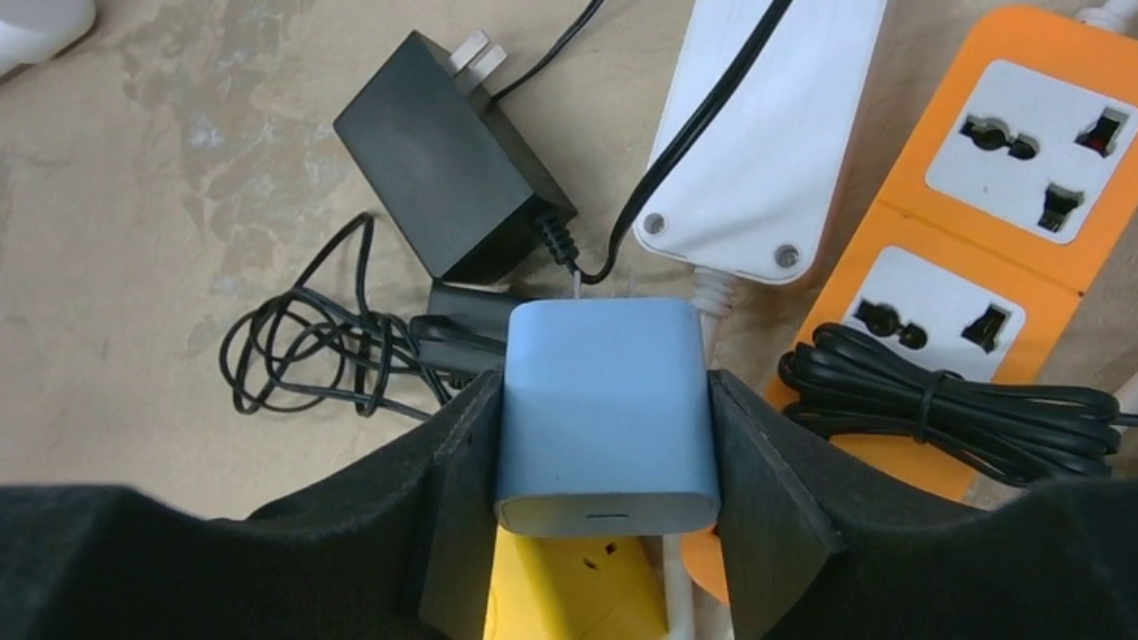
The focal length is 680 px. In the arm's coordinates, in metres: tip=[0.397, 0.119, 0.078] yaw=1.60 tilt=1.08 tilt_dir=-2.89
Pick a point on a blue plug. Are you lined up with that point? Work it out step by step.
Blue plug: at (607, 414)
Spot straight below the gripper: (607, 395)
Error right in the picture ≈ 0.008 m
Error up in the picture ≈ -0.004 m
Picture right, in the arm's axes = (cos(yaw), sin(yaw)) = (cos(1.60), sin(1.60)) = (-0.029, 1.000)
Picture up, in the arm's axes = (-sin(yaw), cos(yaw)) = (-1.000, -0.029)
Move = error right × picture right + error up × picture up = 0.008 × (-0.029, 1.000) + (-0.004) × (-1.000, -0.029) = (0.004, 0.008) m
Goal = tip + move = (0.397, 0.119) + (0.004, 0.008) = (0.401, 0.127) m
Distance to move = √(0.004² + 0.008²) = 0.009 m
Lined up (within 0.02 m)? 0.009 < 0.02, so yes
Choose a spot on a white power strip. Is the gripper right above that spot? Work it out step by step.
White power strip: at (777, 95)
Spot straight below the gripper: (607, 395)
Error right in the picture ≈ 0.037 m
Error up in the picture ≈ 0.076 m
Picture right, in the arm's axes = (cos(yaw), sin(yaw)) = (cos(1.60), sin(1.60)) = (-0.029, 1.000)
Picture up, in the arm's axes = (-sin(yaw), cos(yaw)) = (-1.000, -0.029)
Move = error right × picture right + error up × picture up = 0.037 × (-0.029, 1.000) + 0.076 × (-1.000, -0.029) = (-0.077, 0.035) m
Goal = tip + move = (0.397, 0.119) + (-0.077, 0.035) = (0.320, 0.154) m
Distance to move = √((-0.077)² + 0.035²) = 0.085 m
Lined up (within 0.02 m)? 0.085 ≥ 0.02, so no
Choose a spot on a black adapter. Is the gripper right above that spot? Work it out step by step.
Black adapter: at (450, 181)
Spot straight below the gripper: (607, 395)
Error right in the picture ≈ -0.060 m
Error up in the picture ≈ 0.066 m
Picture right, in the arm's axes = (cos(yaw), sin(yaw)) = (cos(1.60), sin(1.60)) = (-0.029, 1.000)
Picture up, in the arm's axes = (-sin(yaw), cos(yaw)) = (-1.000, -0.029)
Move = error right × picture right + error up × picture up = -0.060 × (-0.029, 1.000) + 0.066 × (-1.000, -0.029) = (-0.064, -0.062) m
Goal = tip + move = (0.397, 0.119) + (-0.064, -0.062) = (0.333, 0.057) m
Distance to move = √((-0.064)² + (-0.062)²) = 0.089 m
Lined up (within 0.02 m)? 0.089 ≥ 0.02, so no
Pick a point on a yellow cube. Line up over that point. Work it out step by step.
Yellow cube: at (573, 594)
Spot straight below the gripper: (607, 395)
Error right in the picture ≈ -0.014 m
Error up in the picture ≈ -0.045 m
Picture right, in the arm's axes = (cos(yaw), sin(yaw)) = (cos(1.60), sin(1.60)) = (-0.029, 1.000)
Picture up, in the arm's axes = (-sin(yaw), cos(yaw)) = (-1.000, -0.029)
Move = error right × picture right + error up × picture up = -0.014 × (-0.029, 1.000) + (-0.045) × (-1.000, -0.029) = (0.045, -0.013) m
Goal = tip + move = (0.397, 0.119) + (0.045, -0.013) = (0.442, 0.106) m
Distance to move = √(0.045² + (-0.013)²) = 0.047 m
Lined up before the move (within 0.02 m)? 0.047 ≥ 0.02, so no
